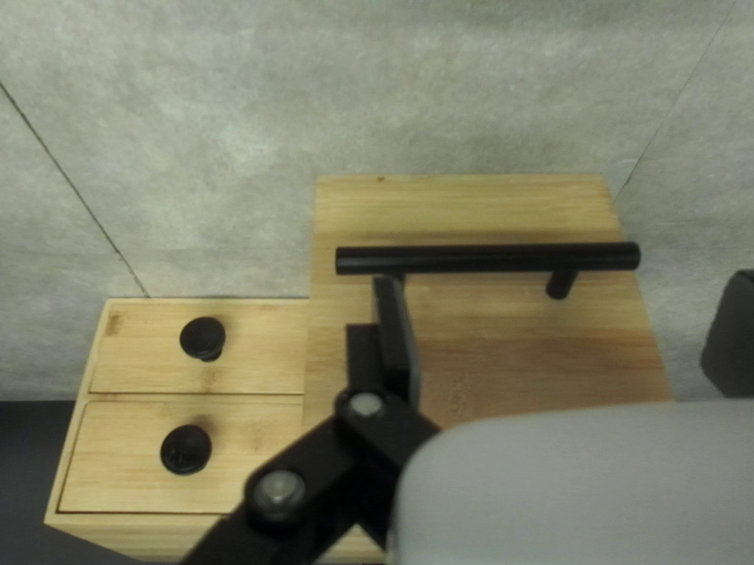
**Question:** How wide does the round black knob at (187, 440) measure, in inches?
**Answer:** Best guess: 1.2 in.

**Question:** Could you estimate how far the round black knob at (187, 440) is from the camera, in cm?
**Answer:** 34.9 cm from the camera.

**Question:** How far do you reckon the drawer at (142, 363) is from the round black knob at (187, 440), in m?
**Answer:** Around 0.080 m, point to point.

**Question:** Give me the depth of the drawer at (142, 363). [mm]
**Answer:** Somewhere near 400 mm.

